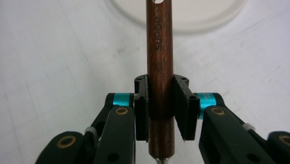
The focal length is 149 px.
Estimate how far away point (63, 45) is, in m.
0.18
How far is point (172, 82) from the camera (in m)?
0.10
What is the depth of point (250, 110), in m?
0.15
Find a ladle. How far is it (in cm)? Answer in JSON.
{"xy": [161, 68], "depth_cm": 9.3}
